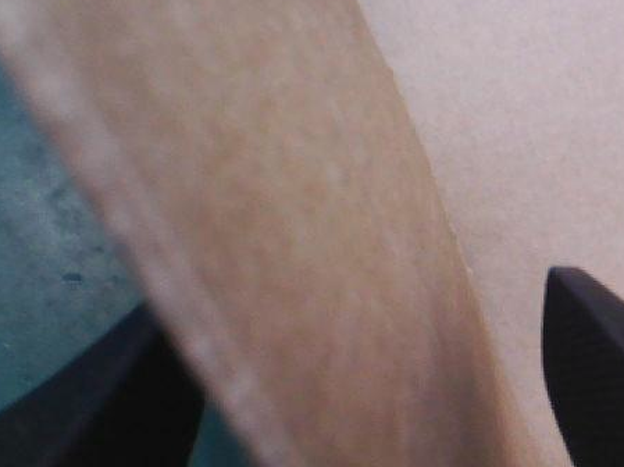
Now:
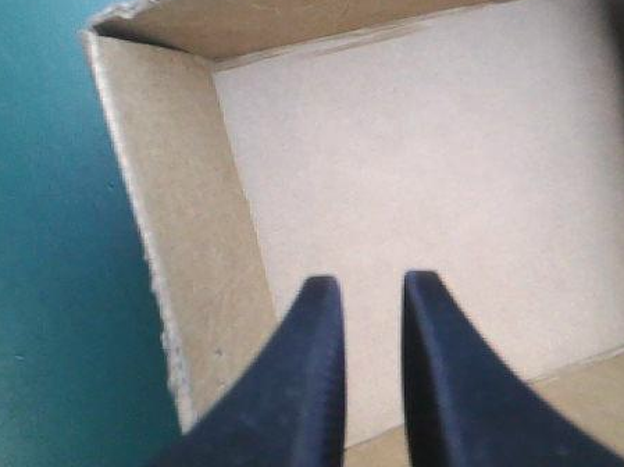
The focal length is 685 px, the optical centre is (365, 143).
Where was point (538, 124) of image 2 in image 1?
out of view
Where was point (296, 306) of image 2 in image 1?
on the gripper
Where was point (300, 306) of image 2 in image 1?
on the gripper
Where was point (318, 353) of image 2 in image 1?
on the gripper
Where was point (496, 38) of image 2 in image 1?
out of view
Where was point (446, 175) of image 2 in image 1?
out of view
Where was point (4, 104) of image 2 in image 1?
out of view
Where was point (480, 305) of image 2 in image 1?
out of view
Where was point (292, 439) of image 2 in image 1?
on the gripper
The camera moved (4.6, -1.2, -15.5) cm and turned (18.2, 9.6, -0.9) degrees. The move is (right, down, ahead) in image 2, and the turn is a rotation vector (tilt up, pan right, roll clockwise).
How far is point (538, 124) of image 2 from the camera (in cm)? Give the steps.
Same point in image 1: out of view, so can't triangulate
Depth ≈ 31.2 cm
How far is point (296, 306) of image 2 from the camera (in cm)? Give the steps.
Same point in image 1: it moves with the camera, so can't triangulate
Depth ≈ 10.3 cm
